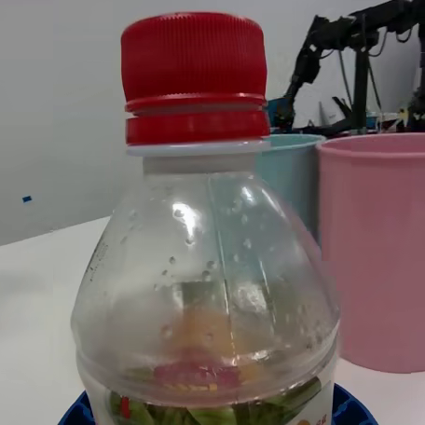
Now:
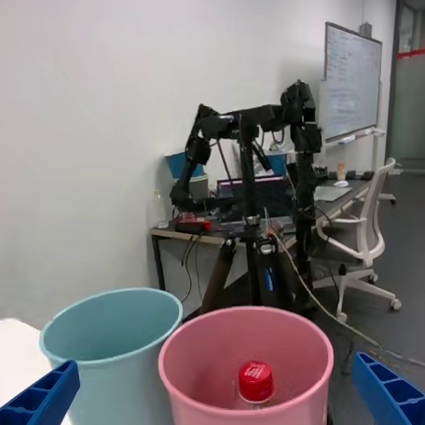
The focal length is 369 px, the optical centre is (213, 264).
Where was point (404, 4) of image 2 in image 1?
out of view
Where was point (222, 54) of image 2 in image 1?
[320, 3]
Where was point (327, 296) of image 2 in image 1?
hidden
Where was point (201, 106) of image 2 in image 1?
[316, 18]
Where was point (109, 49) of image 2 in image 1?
out of view
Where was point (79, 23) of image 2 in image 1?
out of view
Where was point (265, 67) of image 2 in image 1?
hidden
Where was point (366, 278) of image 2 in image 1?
out of view
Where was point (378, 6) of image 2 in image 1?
out of view
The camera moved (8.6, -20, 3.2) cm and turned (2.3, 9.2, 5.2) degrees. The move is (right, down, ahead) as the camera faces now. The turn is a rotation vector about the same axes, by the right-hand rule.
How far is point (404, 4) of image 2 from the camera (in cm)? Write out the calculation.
Same point in image 1: out of view, so can't triangulate
Depth by eye ≈ 546.3 cm
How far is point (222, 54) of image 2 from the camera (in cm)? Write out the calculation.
Same point in image 1: (320, 3)
Lens distortion: too large to triangulate
Depth by eye ≈ 224.8 cm
